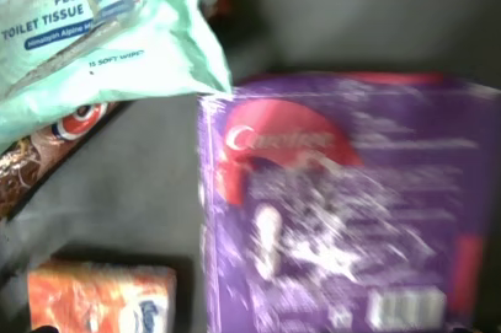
Q1. In a Ken Burns effect going from the purple packet located at <348, 157> to the teal packet located at <62, 49>, does the view drift right or left?
[A] right
[B] left
A1. B

Q2. If this picture were rotated 90 degrees clockwise, which of the purple packet located at <348, 157> or the teal packet located at <62, 49> would be further left?
[A] the purple packet
[B] the teal packet
A2. A

Q3. If y coordinates were measured upward from the bottom edge of the photo, which of the purple packet located at <348, 157> or the teal packet located at <62, 49> would have the larger y?
[A] the purple packet
[B] the teal packet
A3. B

Q4. Passing an item from the spot of the purple packet located at <348, 157> to the spot of the teal packet located at <62, 49>, which image direction does it move: left or right?
[A] right
[B] left
A4. B

